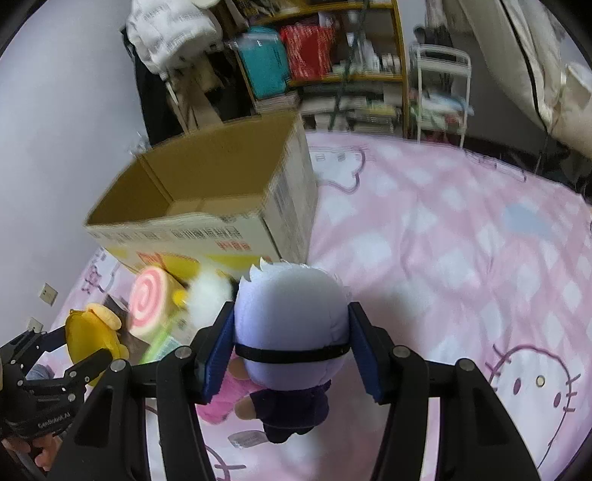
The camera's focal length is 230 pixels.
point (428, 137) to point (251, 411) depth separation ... 0.765 meters
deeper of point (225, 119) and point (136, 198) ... point (225, 119)
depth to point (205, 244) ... 0.159 meters
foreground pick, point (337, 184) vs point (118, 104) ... point (337, 184)
